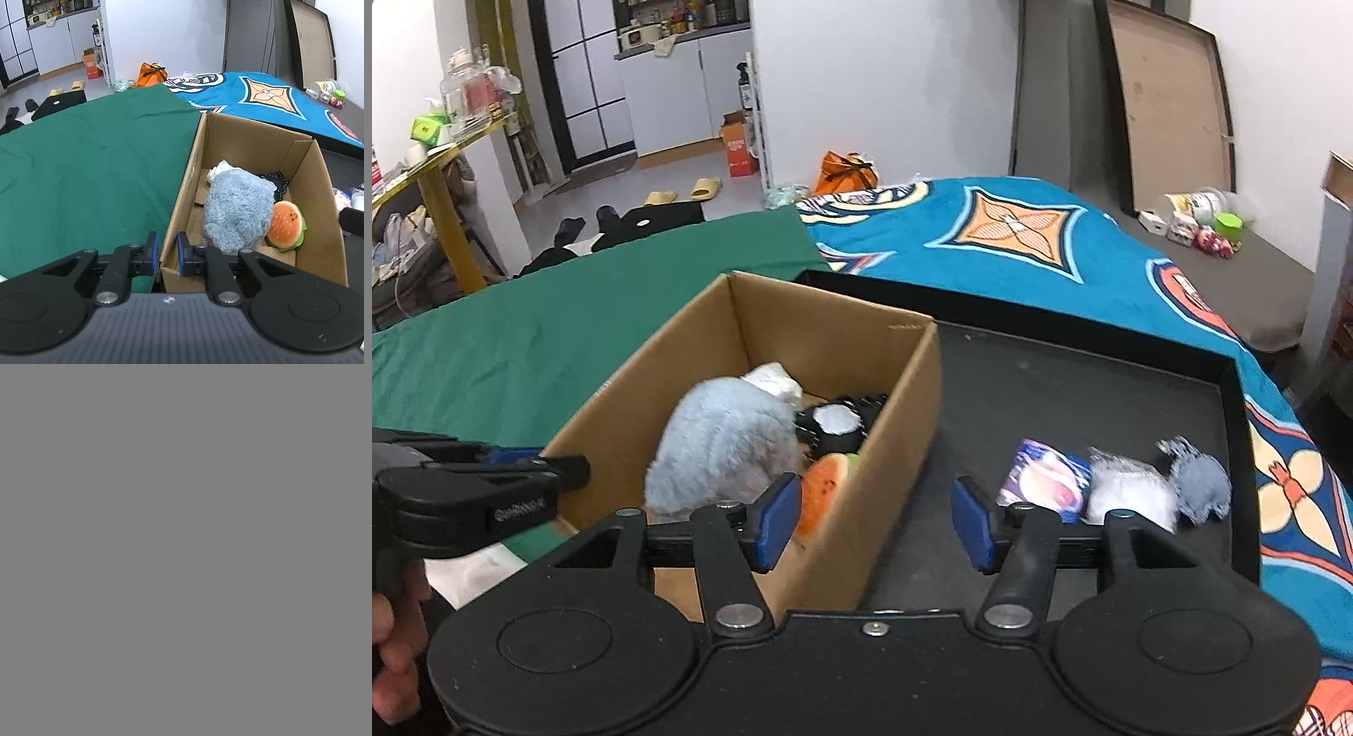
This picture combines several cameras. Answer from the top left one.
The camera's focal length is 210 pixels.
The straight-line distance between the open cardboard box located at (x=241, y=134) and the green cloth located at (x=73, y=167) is 28.7 cm.
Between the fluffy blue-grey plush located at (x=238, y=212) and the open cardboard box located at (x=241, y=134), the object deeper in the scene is the open cardboard box.
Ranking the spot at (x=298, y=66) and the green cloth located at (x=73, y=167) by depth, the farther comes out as the spot at (x=298, y=66).
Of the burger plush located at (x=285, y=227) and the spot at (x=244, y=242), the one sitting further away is the burger plush located at (x=285, y=227).
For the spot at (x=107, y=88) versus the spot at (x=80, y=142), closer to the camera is the spot at (x=80, y=142).
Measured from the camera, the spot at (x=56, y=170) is 33.4 cm away.
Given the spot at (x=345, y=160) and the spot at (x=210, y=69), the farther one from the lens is the spot at (x=210, y=69).
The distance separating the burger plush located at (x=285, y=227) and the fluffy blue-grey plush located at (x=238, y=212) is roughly 7.6 cm.
